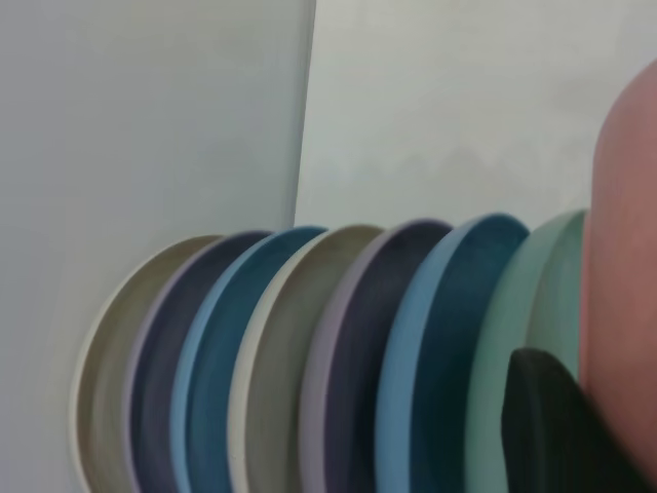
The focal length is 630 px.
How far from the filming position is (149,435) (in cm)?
30.9

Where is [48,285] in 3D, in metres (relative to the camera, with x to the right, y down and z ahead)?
(-0.168, 0.018, 0.372)

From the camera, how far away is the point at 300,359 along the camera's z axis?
29.7 centimetres

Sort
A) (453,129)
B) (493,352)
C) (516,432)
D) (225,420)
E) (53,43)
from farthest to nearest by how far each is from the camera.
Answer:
(453,129), (53,43), (225,420), (493,352), (516,432)

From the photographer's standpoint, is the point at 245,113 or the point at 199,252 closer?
the point at 199,252

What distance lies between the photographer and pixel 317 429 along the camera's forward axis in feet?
0.813

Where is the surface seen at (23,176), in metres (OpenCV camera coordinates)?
(-0.178, -0.044, 0.361)

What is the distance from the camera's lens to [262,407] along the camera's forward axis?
0.901 feet

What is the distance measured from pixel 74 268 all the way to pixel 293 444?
0.187 m

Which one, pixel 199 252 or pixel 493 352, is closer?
pixel 493 352

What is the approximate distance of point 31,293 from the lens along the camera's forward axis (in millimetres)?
365

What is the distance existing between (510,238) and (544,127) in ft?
0.445

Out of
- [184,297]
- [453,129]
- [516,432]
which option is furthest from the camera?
[453,129]

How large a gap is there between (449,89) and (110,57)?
236mm

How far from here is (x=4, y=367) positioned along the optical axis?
13.97 inches

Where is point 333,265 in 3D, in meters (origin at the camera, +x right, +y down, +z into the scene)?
(-0.001, 0.006, 0.330)

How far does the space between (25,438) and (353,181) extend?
28.3 cm

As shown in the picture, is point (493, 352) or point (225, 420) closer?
point (493, 352)

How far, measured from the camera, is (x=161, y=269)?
36.0cm

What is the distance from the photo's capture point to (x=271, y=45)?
1.669 ft

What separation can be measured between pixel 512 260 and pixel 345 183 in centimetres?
24.8

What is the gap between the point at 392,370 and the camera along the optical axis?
0.244 m

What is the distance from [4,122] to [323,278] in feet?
0.659
